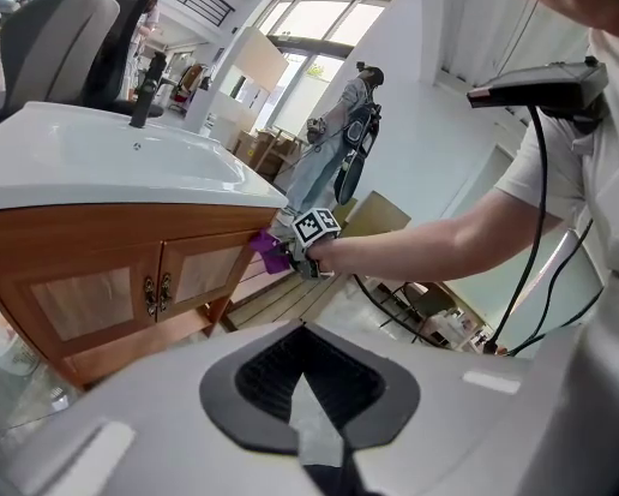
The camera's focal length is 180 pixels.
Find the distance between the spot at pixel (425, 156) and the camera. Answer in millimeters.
2003 mm
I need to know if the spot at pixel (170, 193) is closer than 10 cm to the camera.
no
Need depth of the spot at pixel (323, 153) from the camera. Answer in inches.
50.3 in
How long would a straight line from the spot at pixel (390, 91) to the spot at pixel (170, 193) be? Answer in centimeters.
303.6 cm
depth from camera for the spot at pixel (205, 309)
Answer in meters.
0.755 m
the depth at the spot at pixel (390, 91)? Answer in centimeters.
191.9 cm
